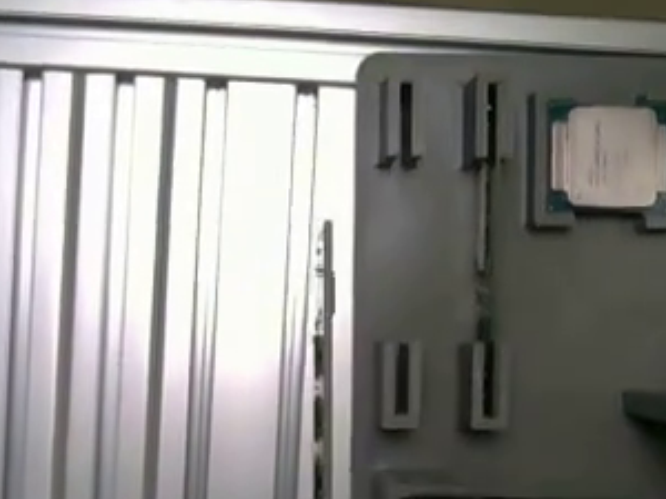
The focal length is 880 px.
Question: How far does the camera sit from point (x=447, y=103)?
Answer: Around 0.387 meters.

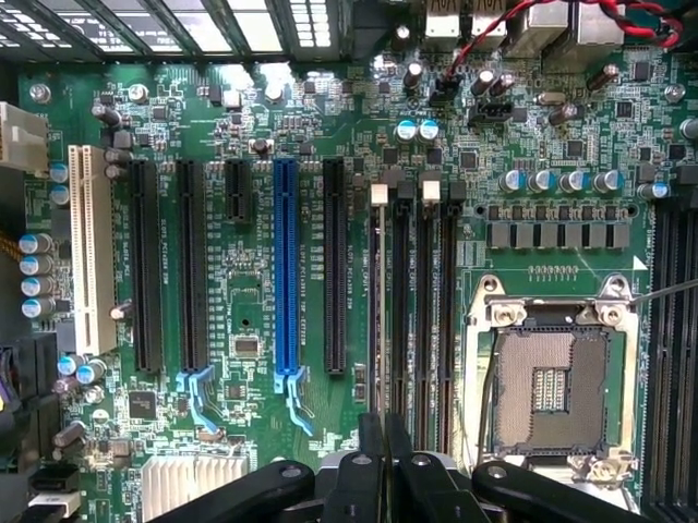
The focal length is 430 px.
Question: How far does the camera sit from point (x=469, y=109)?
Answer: Around 0.183 meters.

